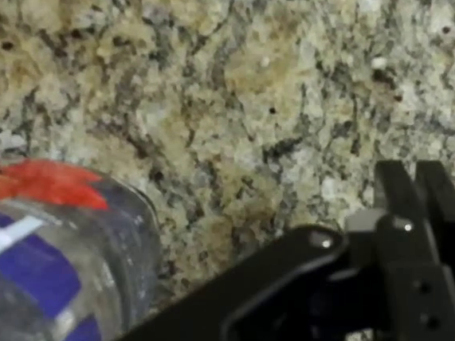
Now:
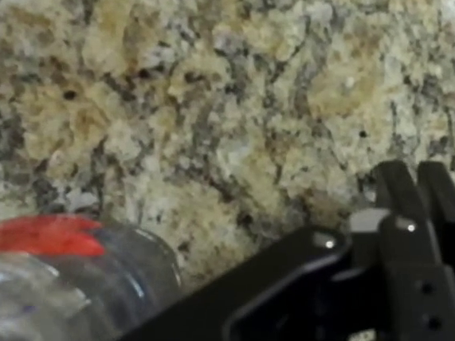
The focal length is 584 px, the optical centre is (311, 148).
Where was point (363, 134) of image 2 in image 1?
[273, 110]
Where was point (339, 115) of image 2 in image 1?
[252, 91]
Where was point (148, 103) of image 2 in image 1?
[78, 60]
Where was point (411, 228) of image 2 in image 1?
on the gripper
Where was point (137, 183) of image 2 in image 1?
[62, 132]
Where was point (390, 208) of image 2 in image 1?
on the gripper
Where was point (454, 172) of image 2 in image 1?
[354, 154]
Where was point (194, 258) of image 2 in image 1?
hidden
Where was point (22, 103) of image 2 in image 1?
out of view
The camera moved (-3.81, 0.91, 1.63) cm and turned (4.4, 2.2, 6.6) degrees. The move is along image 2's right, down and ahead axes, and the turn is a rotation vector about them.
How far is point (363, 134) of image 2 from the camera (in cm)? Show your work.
Match in image 1: (273, 110)
Lens distortion: small
Without the rotation = (273, 110) rotated by (-4.4, -2.2, -6.6) degrees = (249, 161)
Parallax in x = 249 − 363 = -114 px
Pixels from centre = 249 − 311 = -62 px
Depth = (focal length × move right − pixels from centre × move ahead) / parallax = (584 × (-3.81) − (-62) × 1.63) / (-114) = (-2225.04 − (-101.06)) / (-114) = -2123.98 / (-114) = 18.6 cm
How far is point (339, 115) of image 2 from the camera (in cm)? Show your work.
Match in image 1: (252, 91)
Lens distortion: small
Without the rotation = (252, 91) rotated by (-4.4, -2.2, -6.6) degrees = (226, 144)
Parallax in x = 226 − 339 = -113 px
Pixels from centre = 226 − 311 = -85 px
Depth = (focal length × move right − pixels from centre × move ahead) / parallax = (584 × (-3.81) − (-85) × 1.63) / (-113) = (-2225.04 − (-138.55)) / (-113) = -2086.49 / (-113) = 18.5 cm
